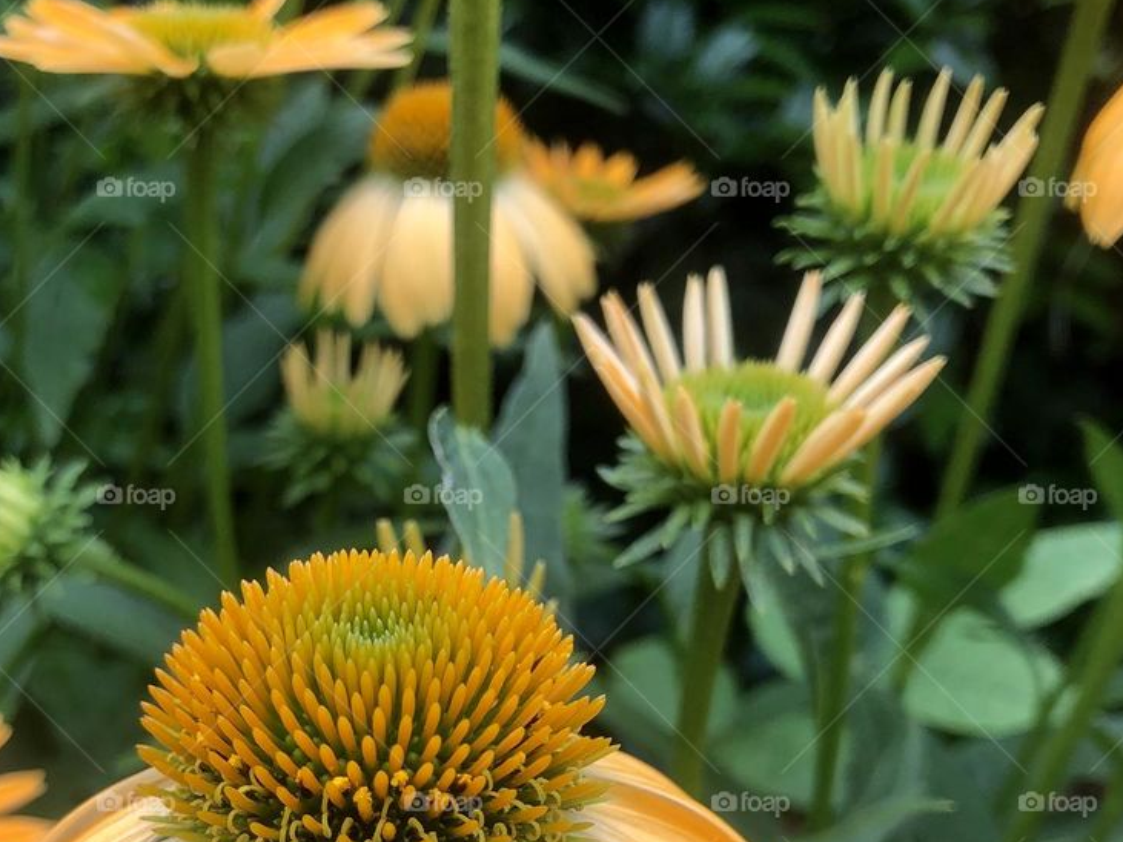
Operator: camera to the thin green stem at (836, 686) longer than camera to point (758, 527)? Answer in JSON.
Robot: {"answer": true}
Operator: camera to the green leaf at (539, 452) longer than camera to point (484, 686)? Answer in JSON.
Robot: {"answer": true}
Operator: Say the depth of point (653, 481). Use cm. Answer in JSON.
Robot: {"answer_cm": 22.6}
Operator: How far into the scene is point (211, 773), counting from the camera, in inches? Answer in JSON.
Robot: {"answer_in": 7.7}
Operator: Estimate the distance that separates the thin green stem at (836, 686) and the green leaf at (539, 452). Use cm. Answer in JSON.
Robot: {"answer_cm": 5.3}
